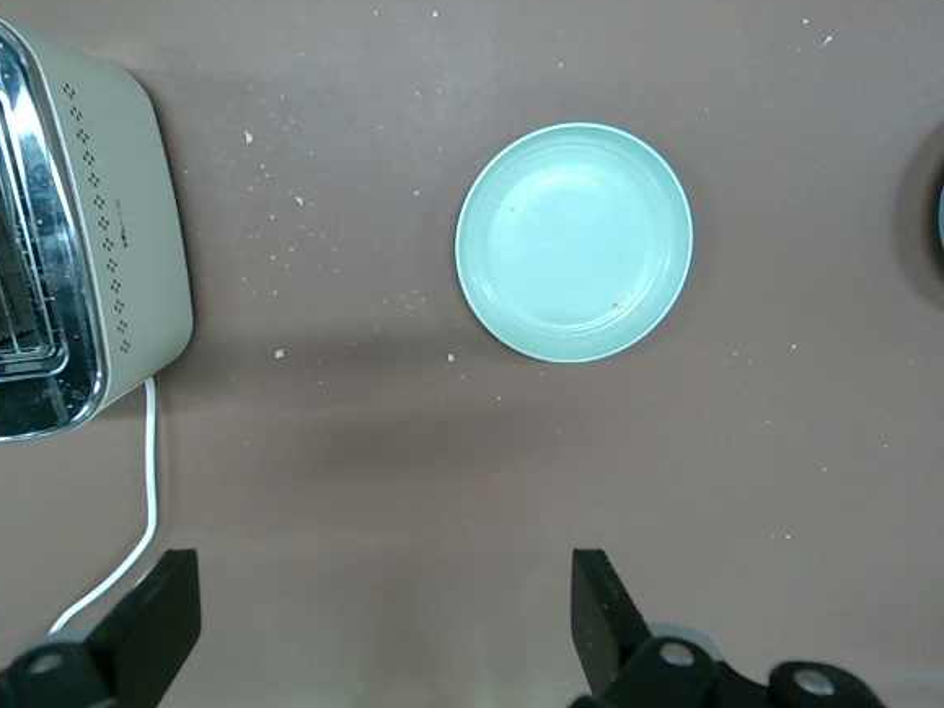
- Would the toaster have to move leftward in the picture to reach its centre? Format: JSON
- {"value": "no"}
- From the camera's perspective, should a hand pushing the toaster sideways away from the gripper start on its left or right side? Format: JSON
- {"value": "right"}
